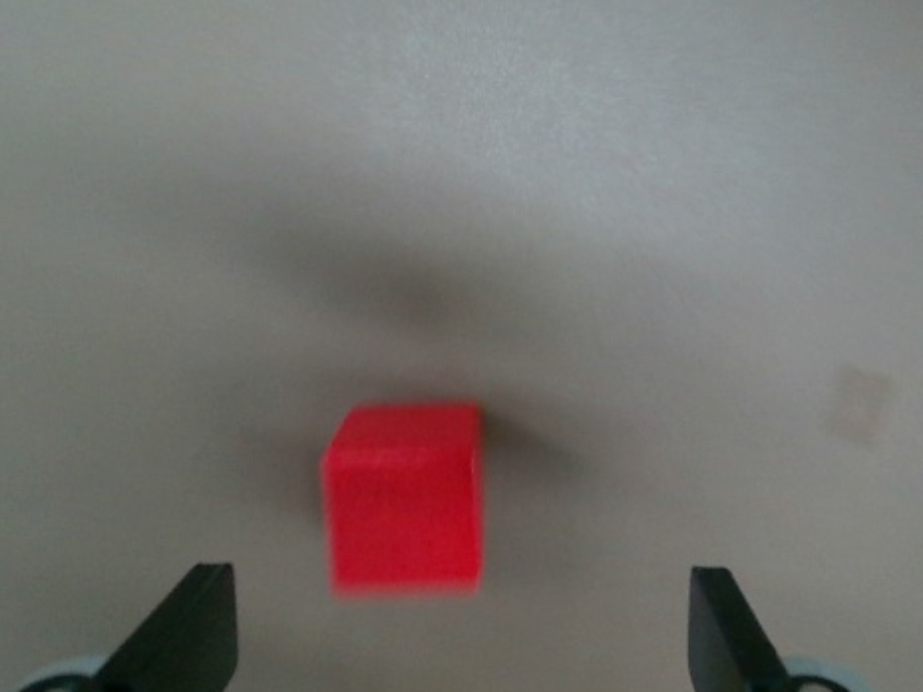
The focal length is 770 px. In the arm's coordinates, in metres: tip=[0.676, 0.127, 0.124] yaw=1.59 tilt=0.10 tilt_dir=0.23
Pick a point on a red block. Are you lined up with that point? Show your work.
Red block: pixel (402, 462)
Spot straight below the gripper: (476, 423)
Offset right in the picture ≈ -0.023 m
Offset up in the picture ≈ -0.006 m
Picture right, in the arm's axes = (cos(yaw), sin(yaw)) = (cos(1.59), sin(1.59)) = (-0.019, 1.000)
Picture up, in the arm's axes = (-sin(yaw), cos(yaw)) = (-1.000, -0.019)
Move = offset right * picture right + offset up * picture up = -0.023 * (-0.019, 1.000) + (-0.006) * (-1.000, -0.019) = (0.006, -0.023) m
Goal = tip + move = (0.676, 0.127) + (0.006, -0.023) = (0.682, 0.104) m
Length of the move = sqrt(0.006^2 + (-0.023)^2) = 0.024 m
Lined up (within 0.02 m)? 0.024 >= 0.02, so no
